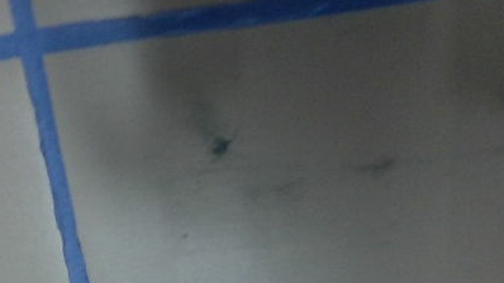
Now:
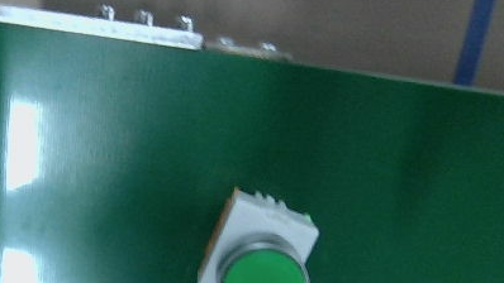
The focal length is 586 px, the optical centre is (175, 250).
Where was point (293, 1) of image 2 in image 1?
out of view
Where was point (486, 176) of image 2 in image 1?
out of view
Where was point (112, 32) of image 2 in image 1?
out of view
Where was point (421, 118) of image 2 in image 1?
out of view
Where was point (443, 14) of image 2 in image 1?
out of view
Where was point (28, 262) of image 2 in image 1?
out of view
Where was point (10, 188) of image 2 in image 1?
out of view
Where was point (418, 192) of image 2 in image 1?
out of view
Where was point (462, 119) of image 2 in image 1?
out of view
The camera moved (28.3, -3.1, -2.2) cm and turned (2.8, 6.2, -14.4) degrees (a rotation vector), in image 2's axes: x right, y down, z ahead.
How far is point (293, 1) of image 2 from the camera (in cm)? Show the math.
Same point in image 1: out of view, so can't triangulate
Depth ≈ 27.0 cm
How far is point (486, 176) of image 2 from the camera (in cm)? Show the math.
Same point in image 1: out of view, so can't triangulate
Depth ≈ 22.5 cm
